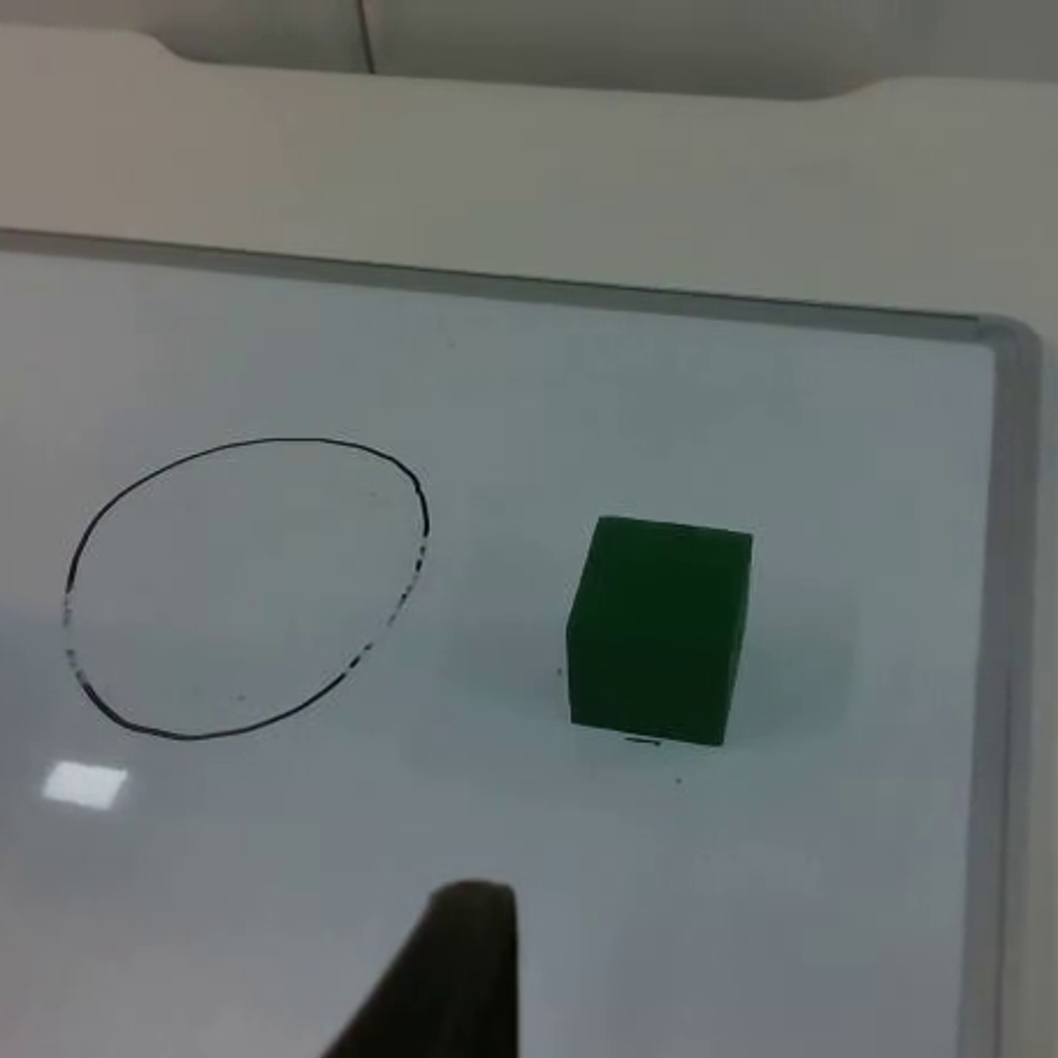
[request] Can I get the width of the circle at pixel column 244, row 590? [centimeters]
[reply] About 12.6 centimeters, judging by the image.
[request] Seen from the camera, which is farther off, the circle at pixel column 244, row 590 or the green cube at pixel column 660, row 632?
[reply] Farther: the circle
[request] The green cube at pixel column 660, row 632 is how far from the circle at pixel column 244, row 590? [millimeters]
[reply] Roughly 167 millimeters.
